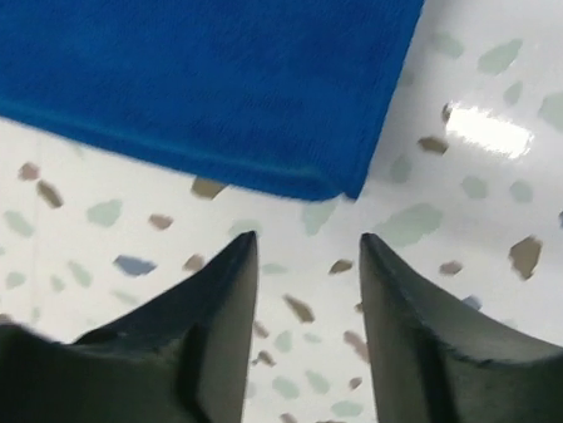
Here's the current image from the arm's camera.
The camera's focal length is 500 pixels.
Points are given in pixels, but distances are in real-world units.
Question: What's the as-the-crow-flies distance from pixel (x=386, y=229) to pixel (x=193, y=69)?
Answer: 9.3 cm

Question: What's the as-the-crow-flies distance from pixel (x=325, y=75) to pixel (x=235, y=111)?
Answer: 3.4 cm

Question: What's the as-the-crow-flies distance from pixel (x=147, y=16) to pixel (x=263, y=152)?
Answer: 6.0 cm

